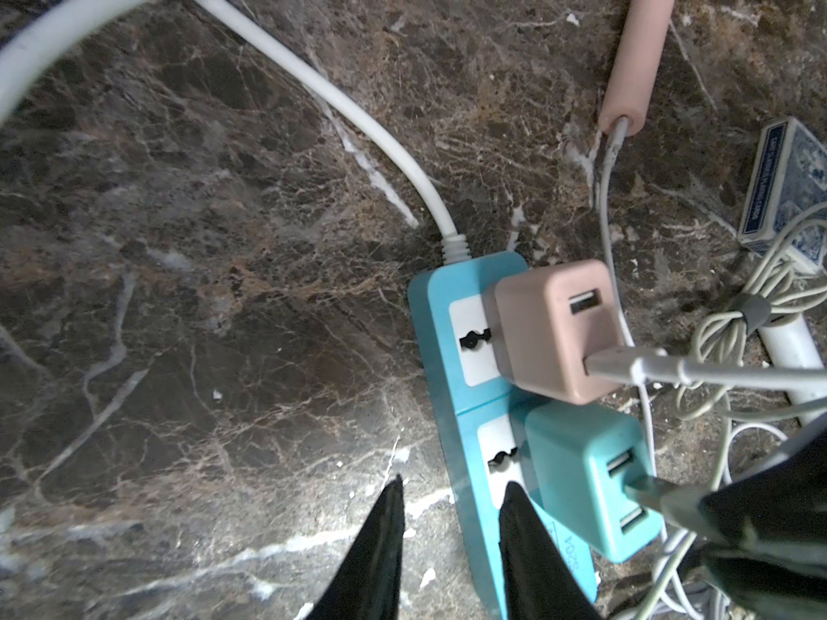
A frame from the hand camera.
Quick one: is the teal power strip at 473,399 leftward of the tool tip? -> No
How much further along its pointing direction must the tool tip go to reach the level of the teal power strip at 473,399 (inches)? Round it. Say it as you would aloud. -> Two inches
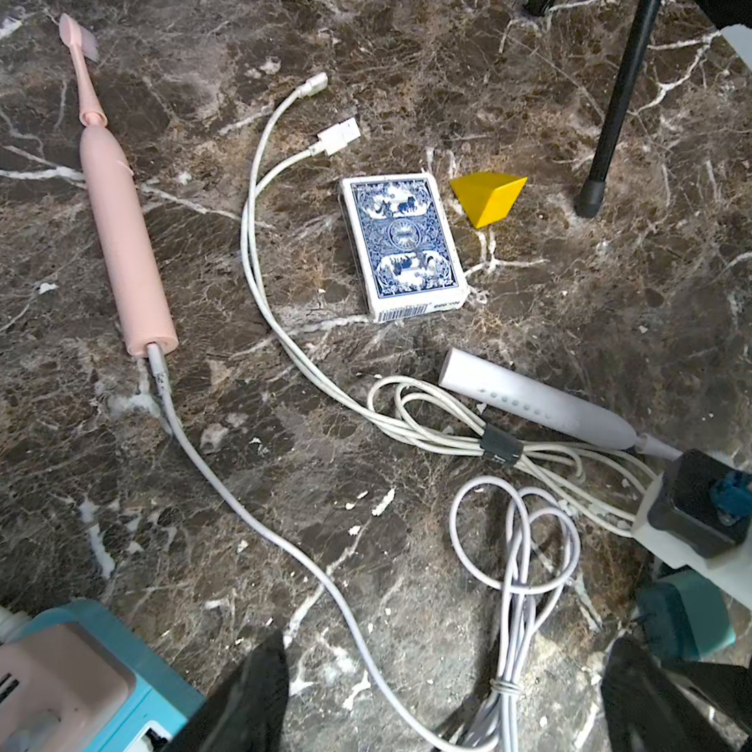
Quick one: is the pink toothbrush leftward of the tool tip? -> Yes
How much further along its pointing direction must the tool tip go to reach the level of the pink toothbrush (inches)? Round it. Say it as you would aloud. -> Nine inches
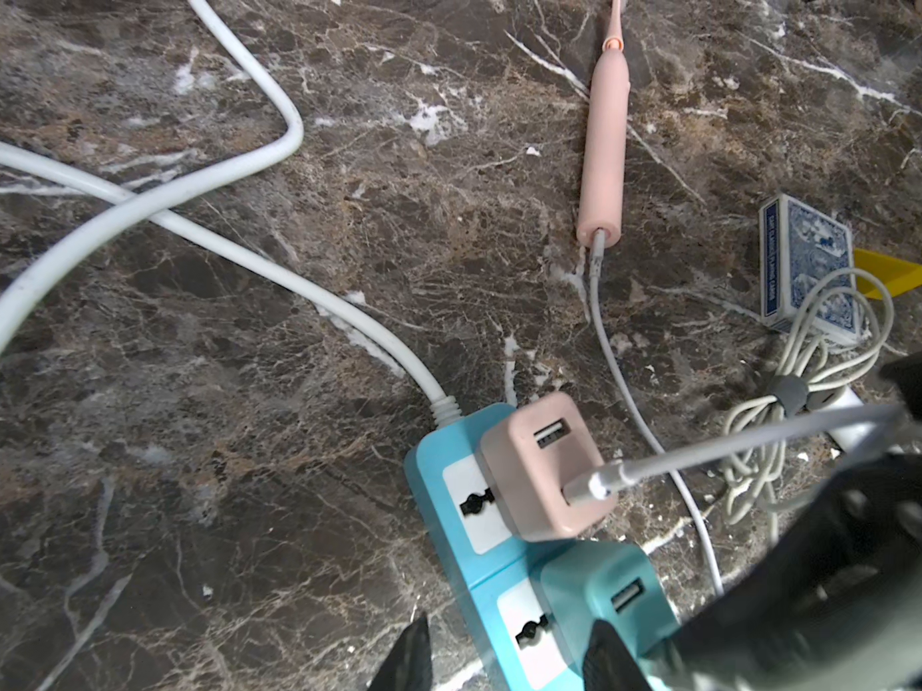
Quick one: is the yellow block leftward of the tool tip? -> No
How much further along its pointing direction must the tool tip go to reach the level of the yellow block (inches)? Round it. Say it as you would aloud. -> Ten inches
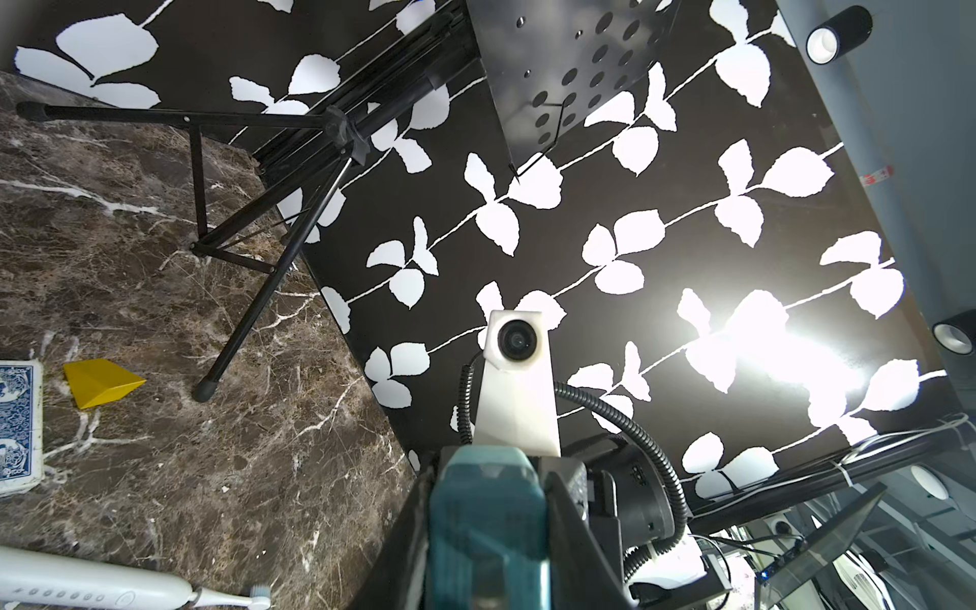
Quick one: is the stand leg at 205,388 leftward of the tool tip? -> Yes
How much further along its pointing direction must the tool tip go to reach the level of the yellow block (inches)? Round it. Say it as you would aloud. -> Seven inches
